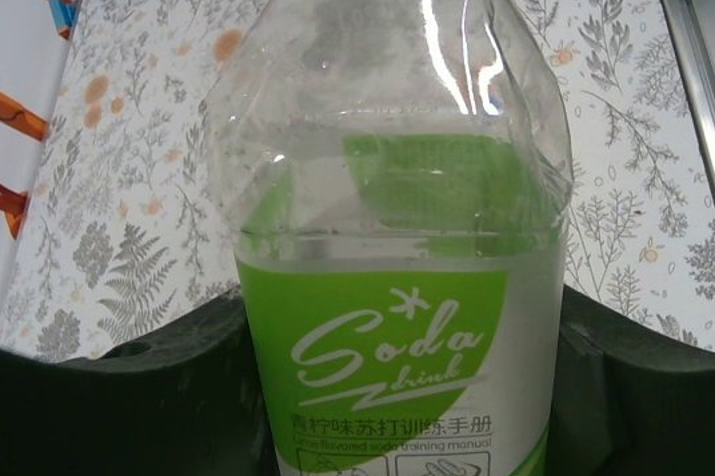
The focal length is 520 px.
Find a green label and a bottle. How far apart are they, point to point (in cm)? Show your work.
Green label: pixel (367, 356), depth ≈ 7.9 cm
Bottle: pixel (391, 179), depth ≈ 7.9 cm
Offset in the image plane ≈ 2.7 cm
Depth offset = 7.9 - 7.9 = 0.0 cm
Straight-line distance = √(offset in the image plane² + depth offset²) = √(2.7² + 0.0²) = 2.7 cm
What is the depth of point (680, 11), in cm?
39.6
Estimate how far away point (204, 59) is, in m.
0.587
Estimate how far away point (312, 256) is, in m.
0.076
